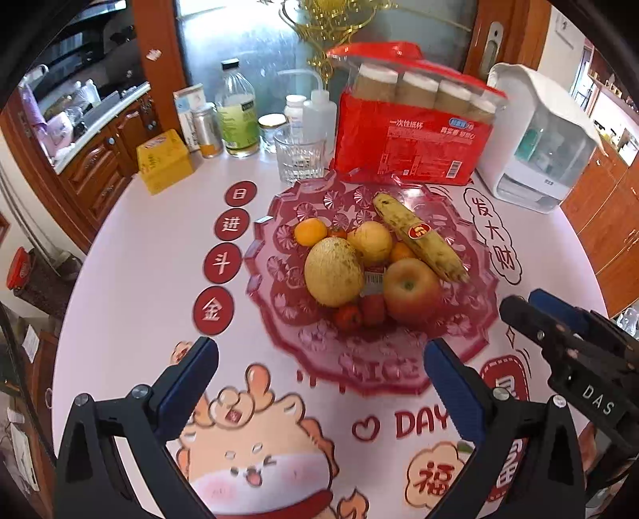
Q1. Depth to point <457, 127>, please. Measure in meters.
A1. 0.286m or so.

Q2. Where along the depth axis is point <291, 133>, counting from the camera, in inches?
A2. 15.6in, roughly.

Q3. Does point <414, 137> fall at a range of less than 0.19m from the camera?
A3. No

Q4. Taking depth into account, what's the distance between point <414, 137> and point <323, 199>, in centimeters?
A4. I get 17.4cm.

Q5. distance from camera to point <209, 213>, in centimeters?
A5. 34.5cm from the camera.

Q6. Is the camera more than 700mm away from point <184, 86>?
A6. No

